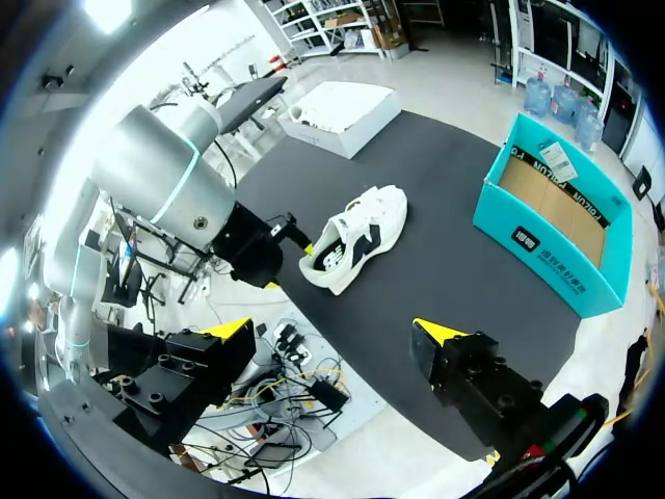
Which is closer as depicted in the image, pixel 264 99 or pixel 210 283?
pixel 264 99

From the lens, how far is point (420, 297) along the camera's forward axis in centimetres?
42.0

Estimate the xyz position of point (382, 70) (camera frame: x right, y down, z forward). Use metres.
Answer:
(0.686, -2.456, 2.312)

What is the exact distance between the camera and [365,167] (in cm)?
60.8

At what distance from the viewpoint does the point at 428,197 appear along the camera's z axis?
498mm

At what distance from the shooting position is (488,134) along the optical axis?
1327 mm

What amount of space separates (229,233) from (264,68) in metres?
5.41

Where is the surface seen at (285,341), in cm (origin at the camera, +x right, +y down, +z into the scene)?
(-27.6, 54.5, 113.9)

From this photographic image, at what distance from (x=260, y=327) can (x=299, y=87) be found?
11.580ft

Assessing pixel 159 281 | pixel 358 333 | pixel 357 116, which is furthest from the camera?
pixel 159 281

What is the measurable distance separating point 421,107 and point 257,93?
1.52 m

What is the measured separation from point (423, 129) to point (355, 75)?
2.82m

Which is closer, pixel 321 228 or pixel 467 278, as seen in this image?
pixel 467 278

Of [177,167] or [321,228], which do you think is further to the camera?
[321,228]

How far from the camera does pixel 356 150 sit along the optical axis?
637mm

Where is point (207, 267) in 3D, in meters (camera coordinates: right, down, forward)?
(-1.230, 0.219, 1.877)

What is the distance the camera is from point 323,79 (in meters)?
2.77

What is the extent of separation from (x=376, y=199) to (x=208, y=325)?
183.6cm

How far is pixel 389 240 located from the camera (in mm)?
472

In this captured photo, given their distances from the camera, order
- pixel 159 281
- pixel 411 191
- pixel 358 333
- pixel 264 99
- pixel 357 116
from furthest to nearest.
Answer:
pixel 159 281
pixel 264 99
pixel 357 116
pixel 411 191
pixel 358 333

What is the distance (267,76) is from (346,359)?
218.96 inches

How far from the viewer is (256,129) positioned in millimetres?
2776

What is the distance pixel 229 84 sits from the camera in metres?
2.67
